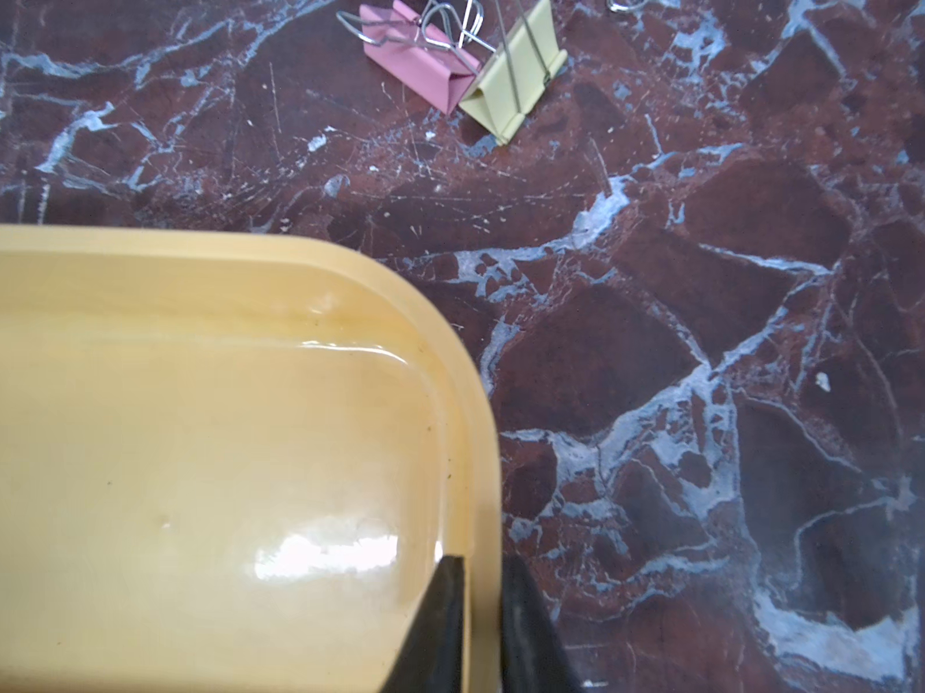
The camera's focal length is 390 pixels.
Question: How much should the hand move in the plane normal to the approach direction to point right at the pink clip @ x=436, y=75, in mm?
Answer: The gripper should go 21 mm to the left and 112 mm up.

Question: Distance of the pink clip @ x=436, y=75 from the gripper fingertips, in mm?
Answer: Close to 186 mm.

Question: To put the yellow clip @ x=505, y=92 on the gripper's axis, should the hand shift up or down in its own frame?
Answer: Move up.

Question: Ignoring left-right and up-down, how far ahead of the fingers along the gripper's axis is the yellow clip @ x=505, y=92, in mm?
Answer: Approx. 134 mm.

